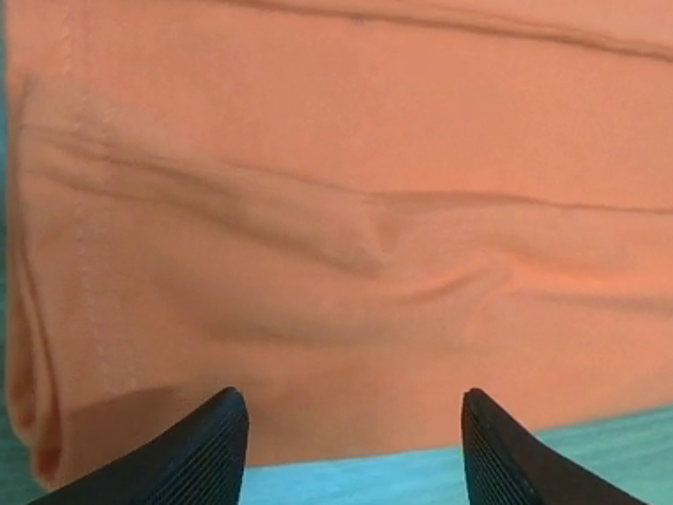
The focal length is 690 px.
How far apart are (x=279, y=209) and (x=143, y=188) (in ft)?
0.112

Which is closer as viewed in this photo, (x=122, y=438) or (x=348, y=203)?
(x=122, y=438)

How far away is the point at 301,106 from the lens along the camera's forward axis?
0.627 feet

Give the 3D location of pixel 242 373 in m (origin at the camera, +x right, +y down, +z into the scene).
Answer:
(-0.024, 0.031, 0.178)

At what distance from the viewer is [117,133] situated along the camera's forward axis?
6.27 inches

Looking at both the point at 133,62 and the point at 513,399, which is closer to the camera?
the point at 133,62

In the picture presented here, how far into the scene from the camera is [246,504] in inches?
7.25

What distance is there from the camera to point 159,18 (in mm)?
174

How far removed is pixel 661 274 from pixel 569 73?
3.41 inches

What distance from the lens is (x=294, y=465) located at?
19.1 centimetres

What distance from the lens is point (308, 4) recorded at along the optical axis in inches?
7.53

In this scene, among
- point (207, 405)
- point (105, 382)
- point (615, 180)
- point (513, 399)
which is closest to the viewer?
point (207, 405)

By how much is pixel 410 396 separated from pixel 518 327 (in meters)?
0.045

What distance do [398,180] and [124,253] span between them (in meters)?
0.084

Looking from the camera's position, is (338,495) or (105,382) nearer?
(105,382)

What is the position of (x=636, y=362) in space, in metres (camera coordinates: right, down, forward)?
(0.112, 0.041, 0.247)

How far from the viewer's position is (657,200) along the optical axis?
0.265 metres

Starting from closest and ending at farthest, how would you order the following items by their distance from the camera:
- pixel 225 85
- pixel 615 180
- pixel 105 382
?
pixel 105 382 < pixel 225 85 < pixel 615 180

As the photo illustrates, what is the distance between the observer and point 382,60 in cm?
20.4

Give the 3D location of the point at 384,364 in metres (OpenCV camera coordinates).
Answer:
(0.014, 0.033, 0.199)

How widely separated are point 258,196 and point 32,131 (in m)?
0.052

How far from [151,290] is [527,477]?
0.104m

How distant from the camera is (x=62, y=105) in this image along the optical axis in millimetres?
156
